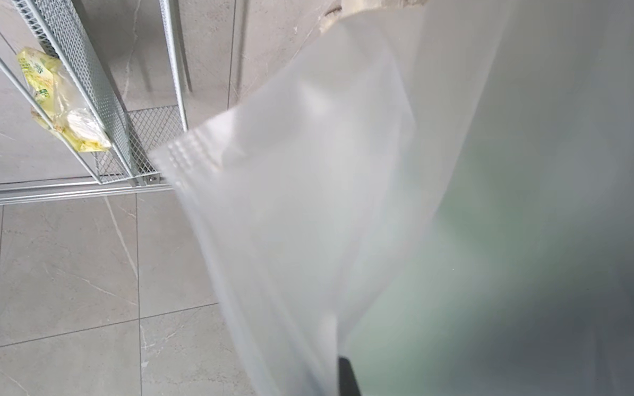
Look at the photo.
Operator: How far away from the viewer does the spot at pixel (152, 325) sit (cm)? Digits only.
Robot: 79.5
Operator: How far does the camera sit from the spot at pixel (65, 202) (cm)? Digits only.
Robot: 80.5
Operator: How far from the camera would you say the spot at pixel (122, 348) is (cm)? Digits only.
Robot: 77.1
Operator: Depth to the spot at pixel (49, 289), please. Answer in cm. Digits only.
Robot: 76.2
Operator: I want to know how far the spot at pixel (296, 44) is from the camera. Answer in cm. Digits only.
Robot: 48.0
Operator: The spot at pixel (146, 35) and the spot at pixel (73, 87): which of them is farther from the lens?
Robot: spot at pixel (146, 35)
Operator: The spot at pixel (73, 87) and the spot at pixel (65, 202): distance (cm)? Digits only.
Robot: 57.8
